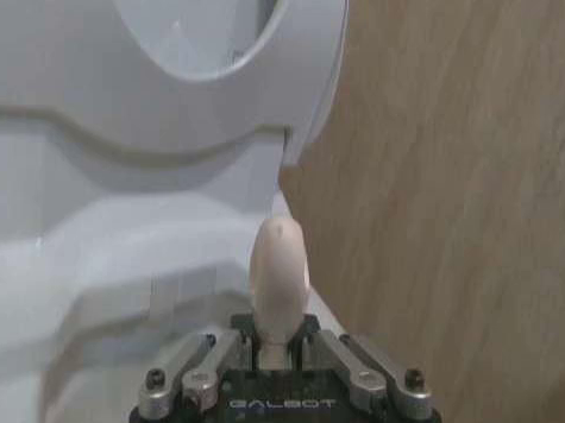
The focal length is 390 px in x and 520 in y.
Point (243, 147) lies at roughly 45.3 cm from the camera.
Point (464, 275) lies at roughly 66.2 cm from the camera.
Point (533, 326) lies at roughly 60.4 cm from the camera.
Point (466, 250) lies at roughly 65.7 cm from the camera.
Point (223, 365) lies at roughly 14.6 cm from the camera.
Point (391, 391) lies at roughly 13.7 cm from the camera.
